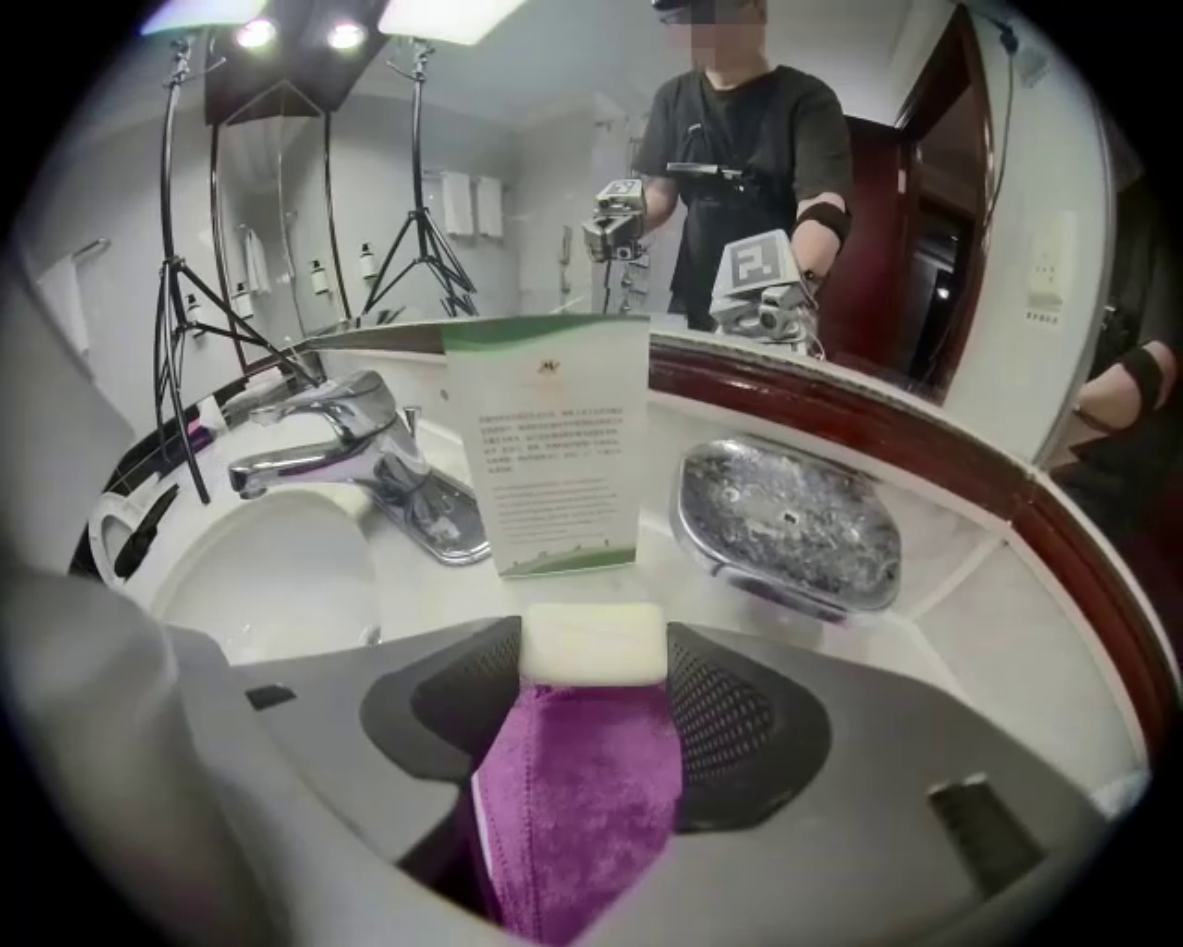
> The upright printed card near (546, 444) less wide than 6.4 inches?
Yes
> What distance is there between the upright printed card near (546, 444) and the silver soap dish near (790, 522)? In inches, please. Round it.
5 inches
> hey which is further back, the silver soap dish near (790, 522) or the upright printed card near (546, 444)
The upright printed card
